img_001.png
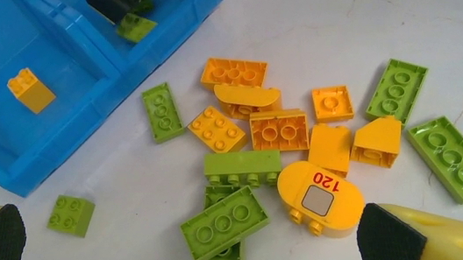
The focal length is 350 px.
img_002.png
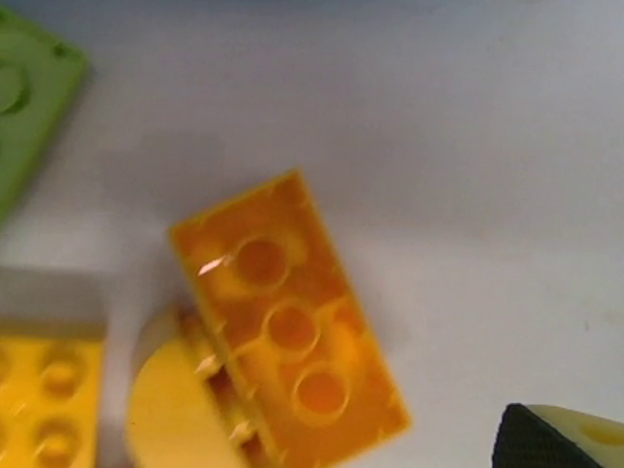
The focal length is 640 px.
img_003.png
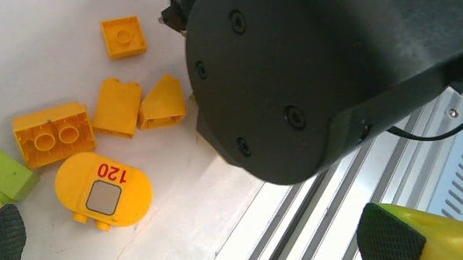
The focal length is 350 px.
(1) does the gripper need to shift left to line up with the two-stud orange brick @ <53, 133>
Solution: Yes
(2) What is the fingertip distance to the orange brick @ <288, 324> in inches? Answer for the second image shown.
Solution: 1.9 in
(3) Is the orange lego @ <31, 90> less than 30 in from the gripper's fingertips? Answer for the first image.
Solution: Yes
